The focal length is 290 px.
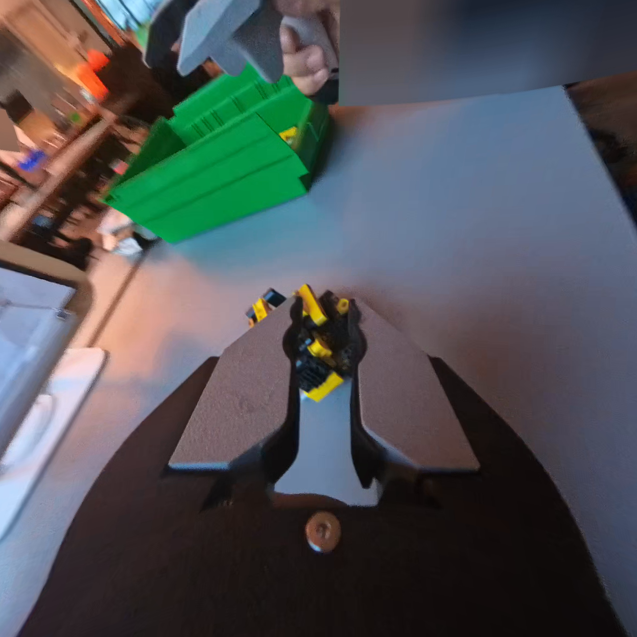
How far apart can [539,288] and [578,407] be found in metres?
0.07

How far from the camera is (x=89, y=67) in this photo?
398.8cm

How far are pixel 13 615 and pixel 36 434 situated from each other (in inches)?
7.20

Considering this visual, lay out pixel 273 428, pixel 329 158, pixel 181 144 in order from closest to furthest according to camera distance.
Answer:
pixel 273 428 < pixel 329 158 < pixel 181 144

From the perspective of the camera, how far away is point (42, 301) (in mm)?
334

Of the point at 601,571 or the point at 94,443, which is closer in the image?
the point at 601,571

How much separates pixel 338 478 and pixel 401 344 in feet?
0.38

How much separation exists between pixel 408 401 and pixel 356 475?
0.12 metres

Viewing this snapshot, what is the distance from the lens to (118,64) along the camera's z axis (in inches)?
120.24

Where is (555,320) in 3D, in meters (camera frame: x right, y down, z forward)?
(0.134, 0.001, 0.160)

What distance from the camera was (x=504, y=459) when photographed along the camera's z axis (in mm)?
63

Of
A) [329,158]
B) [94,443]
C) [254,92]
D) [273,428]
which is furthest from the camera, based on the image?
[254,92]

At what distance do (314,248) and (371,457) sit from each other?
0.25m

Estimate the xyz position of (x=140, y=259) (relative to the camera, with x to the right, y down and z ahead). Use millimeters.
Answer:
(-306, -100, 519)

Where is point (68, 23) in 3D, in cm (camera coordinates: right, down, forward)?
(-409.7, -483.7, 509.6)

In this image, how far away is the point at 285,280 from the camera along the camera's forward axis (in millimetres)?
297

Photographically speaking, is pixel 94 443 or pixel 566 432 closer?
pixel 566 432

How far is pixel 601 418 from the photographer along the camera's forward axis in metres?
0.13

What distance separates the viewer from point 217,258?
388 mm

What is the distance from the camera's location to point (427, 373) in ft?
0.28

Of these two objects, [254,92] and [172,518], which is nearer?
[172,518]

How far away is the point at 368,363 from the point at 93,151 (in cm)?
224.9

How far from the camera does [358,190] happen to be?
1.027 feet
